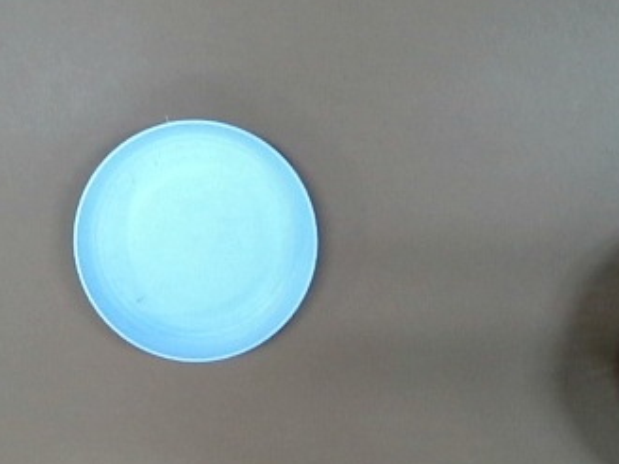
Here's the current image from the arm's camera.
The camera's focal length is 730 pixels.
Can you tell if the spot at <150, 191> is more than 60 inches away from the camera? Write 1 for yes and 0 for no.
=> 0
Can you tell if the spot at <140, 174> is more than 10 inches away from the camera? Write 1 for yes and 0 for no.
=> 1
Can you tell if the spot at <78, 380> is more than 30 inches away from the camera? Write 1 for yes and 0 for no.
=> 0
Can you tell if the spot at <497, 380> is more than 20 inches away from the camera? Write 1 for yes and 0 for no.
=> 1
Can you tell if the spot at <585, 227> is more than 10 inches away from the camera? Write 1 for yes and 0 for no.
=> 1
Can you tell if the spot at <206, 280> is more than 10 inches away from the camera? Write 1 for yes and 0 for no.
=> 1
